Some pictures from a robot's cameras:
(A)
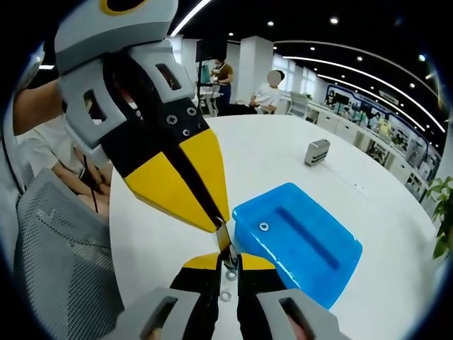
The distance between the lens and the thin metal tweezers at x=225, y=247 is 8.6cm.
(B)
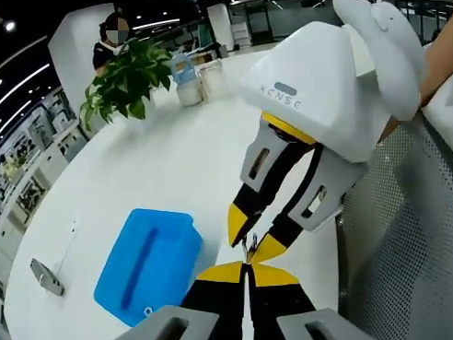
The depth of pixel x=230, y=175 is 36.0cm.
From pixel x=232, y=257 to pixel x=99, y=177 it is 52.4cm.
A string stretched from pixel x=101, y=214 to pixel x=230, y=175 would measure 33.0cm.
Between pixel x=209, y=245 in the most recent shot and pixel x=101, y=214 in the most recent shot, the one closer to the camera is pixel x=209, y=245 in the most recent shot.
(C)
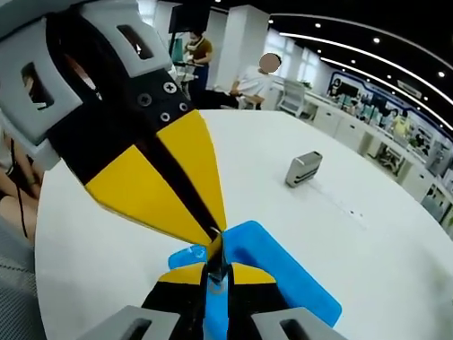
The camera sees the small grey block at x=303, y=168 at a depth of 38.8cm.
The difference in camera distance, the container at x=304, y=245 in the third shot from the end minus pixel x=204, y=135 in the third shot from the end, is 12.6cm.
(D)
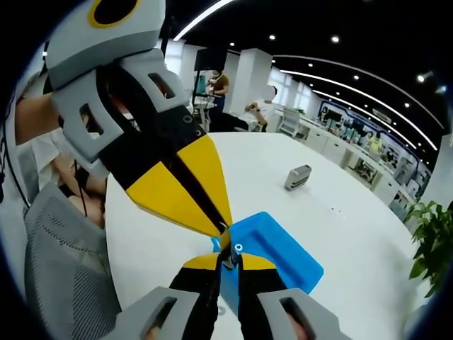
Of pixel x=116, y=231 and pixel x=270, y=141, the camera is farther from pixel x=270, y=141.
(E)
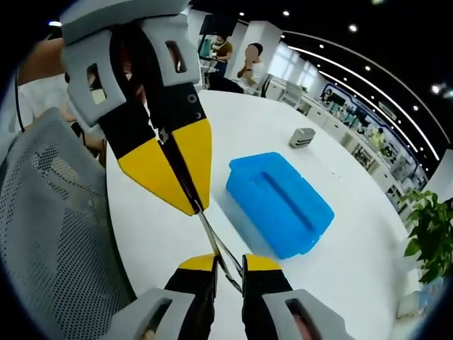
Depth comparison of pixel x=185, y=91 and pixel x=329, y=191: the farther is pixel x=329, y=191.
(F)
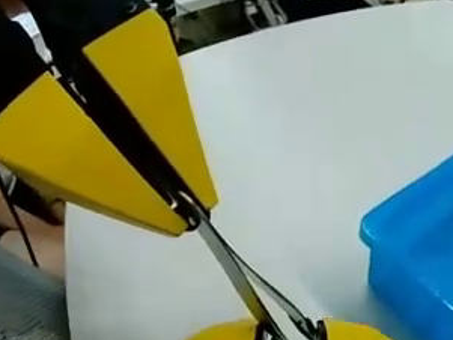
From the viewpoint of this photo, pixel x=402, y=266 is 11.7cm away.
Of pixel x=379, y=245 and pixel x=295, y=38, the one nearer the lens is pixel x=379, y=245.
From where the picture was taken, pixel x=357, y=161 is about 25.2cm away.
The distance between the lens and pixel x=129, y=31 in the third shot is 5.9cm.
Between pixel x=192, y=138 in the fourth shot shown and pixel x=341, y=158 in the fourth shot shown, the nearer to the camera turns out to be pixel x=192, y=138 in the fourth shot shown.
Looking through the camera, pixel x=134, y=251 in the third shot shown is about 21.4cm away.
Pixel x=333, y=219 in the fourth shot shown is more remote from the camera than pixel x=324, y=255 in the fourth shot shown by 10.4cm.
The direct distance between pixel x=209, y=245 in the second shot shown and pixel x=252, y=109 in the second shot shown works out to 39.6cm.
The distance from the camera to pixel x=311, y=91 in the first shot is 419.0cm.
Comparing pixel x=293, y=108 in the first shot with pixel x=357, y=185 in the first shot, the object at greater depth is pixel x=293, y=108 in the first shot.
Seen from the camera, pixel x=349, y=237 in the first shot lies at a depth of 14.8cm.
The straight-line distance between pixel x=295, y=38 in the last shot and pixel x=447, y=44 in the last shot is 29.1cm.
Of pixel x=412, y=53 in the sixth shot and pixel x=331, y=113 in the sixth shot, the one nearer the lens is pixel x=331, y=113 in the sixth shot.
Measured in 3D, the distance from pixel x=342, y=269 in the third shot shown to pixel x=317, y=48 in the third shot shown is 583.3cm.
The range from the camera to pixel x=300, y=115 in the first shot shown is 219.2cm.
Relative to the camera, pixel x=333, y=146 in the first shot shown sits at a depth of 56.4cm.
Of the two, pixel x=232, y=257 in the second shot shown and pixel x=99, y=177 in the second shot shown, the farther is pixel x=99, y=177 in the second shot shown.
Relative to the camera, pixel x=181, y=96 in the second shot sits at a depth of 68.4cm.
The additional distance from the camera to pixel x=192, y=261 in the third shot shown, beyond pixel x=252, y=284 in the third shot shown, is 11.4cm.
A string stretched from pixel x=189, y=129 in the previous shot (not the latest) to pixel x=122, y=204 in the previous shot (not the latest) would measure 18.6cm.
